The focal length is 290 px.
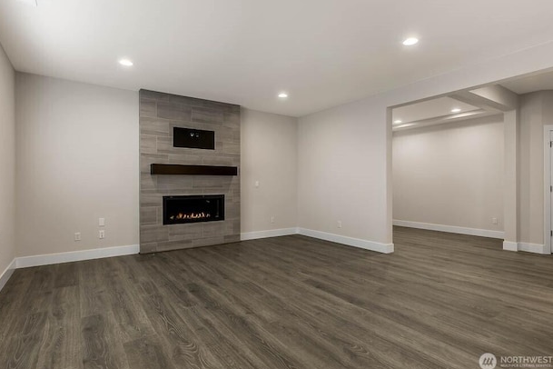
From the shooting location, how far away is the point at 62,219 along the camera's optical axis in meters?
4.43

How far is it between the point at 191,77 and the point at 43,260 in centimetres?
344

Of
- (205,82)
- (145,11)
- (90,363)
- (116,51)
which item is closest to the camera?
(90,363)

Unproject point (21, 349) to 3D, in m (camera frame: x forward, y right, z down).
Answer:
(2.11, -1.83, 1.18)

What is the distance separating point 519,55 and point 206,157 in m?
4.83

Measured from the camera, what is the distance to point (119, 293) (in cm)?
318

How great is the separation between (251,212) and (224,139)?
1630mm

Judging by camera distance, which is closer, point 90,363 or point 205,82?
point 90,363

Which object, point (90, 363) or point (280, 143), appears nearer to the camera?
point (90, 363)

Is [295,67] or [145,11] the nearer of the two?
[145,11]

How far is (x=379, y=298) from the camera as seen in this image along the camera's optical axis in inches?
118

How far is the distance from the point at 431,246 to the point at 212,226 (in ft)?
13.7

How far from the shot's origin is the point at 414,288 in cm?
329

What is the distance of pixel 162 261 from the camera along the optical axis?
14.7 ft

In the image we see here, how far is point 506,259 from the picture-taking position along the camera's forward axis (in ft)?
14.8

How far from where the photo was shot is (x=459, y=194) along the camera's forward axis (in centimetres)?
692

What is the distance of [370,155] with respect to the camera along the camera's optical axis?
526cm

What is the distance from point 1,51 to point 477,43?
537 centimetres

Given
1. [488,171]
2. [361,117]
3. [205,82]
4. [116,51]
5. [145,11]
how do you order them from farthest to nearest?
1. [488,171]
2. [361,117]
3. [205,82]
4. [116,51]
5. [145,11]

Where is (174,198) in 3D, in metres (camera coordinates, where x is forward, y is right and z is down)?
(5.25, -1.82, 0.25)

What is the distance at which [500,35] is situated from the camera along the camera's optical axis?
3034 millimetres

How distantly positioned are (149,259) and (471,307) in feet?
13.9

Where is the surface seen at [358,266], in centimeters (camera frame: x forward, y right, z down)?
(416, 116, 117)
